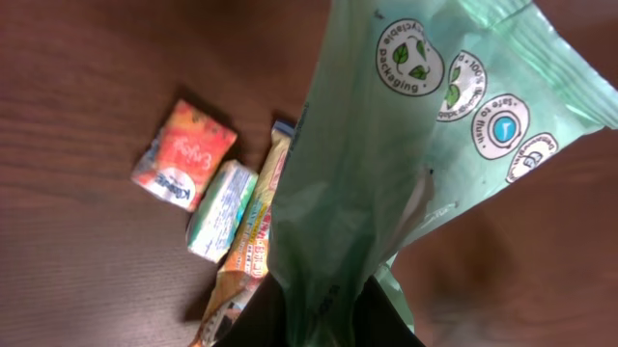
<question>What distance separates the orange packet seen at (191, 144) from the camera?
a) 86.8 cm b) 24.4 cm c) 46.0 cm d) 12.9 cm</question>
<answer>b</answer>
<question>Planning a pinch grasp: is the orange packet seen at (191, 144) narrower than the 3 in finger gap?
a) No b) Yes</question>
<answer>b</answer>
